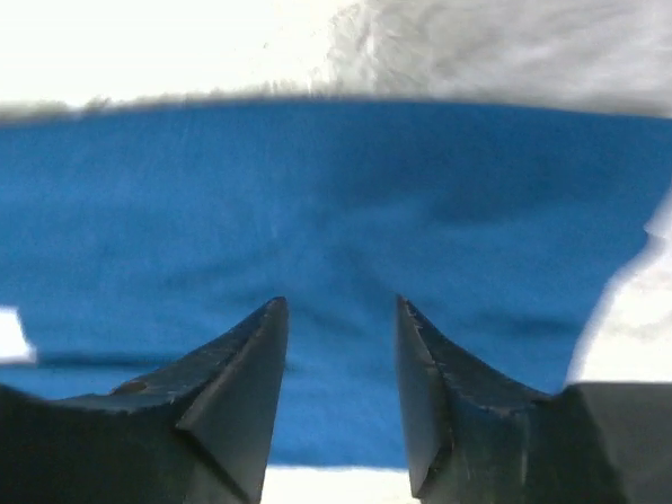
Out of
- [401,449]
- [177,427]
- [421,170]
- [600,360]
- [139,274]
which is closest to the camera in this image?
[177,427]

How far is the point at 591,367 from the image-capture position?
0.734 feet

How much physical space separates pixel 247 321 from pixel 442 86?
0.325ft

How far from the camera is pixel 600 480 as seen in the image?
3.1 cm

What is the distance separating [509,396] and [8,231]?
20.3 cm

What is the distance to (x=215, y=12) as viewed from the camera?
5.42 inches

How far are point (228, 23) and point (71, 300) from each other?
0.143 meters

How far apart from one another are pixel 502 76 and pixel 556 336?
129mm

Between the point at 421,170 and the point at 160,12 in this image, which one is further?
the point at 421,170

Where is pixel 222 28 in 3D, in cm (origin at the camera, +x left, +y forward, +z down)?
(3.6, 14.0, -7.0)

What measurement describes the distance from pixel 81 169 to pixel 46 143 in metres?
0.014

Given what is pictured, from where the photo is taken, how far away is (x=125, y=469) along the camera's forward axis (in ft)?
0.186

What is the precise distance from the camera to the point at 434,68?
14.4 cm

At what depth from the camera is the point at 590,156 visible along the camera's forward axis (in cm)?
15.0

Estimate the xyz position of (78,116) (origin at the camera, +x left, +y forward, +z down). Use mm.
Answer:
(91, 159, -48)

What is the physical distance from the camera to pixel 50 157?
0.166 metres

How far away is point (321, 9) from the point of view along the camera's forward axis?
0.445 ft

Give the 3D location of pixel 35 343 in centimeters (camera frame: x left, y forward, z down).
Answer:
(14.7, 22.1, 4.5)

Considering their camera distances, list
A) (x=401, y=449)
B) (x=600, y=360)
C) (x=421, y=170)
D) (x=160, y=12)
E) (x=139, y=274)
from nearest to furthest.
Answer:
(x=160, y=12) → (x=421, y=170) → (x=139, y=274) → (x=600, y=360) → (x=401, y=449)

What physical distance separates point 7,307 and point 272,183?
0.475 ft

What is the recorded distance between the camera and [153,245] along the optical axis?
0.185 meters
